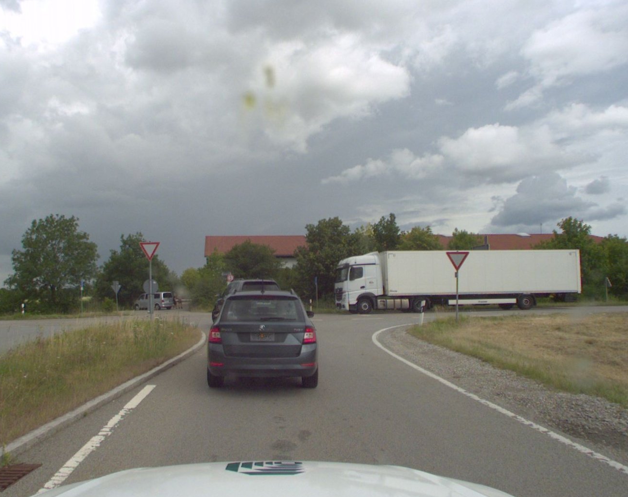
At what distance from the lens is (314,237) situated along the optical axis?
43496 mm

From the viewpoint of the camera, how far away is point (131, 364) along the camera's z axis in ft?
24.9

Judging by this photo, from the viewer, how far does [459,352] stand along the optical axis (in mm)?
11014

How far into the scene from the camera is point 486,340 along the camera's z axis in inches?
516

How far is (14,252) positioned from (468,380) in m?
41.3

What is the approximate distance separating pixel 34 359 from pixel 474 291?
28.8 metres

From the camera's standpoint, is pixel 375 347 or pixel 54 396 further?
pixel 375 347

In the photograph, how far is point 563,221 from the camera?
5015cm

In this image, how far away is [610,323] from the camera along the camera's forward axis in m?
18.1

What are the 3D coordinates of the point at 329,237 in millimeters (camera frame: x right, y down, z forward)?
(1145, -931, 44082)

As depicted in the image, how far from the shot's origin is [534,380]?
8002 mm

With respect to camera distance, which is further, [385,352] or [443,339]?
[443,339]

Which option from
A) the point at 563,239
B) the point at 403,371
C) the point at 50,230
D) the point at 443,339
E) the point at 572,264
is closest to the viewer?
the point at 403,371

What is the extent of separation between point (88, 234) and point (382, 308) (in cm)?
2614

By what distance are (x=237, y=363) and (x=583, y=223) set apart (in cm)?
5082

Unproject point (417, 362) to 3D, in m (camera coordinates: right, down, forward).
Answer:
(2.08, 2.36, 9.92)

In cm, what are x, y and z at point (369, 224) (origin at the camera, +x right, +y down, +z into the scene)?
(614, -269, 5740)

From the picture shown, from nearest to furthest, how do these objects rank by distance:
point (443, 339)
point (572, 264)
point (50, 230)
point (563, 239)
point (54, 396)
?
point (54, 396) < point (443, 339) < point (572, 264) < point (50, 230) < point (563, 239)

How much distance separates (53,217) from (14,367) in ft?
116

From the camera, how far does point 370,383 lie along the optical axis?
24.2 feet

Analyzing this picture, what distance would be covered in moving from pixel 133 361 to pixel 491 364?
6763 millimetres

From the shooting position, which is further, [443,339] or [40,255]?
[40,255]

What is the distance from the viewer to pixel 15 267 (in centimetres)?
3747
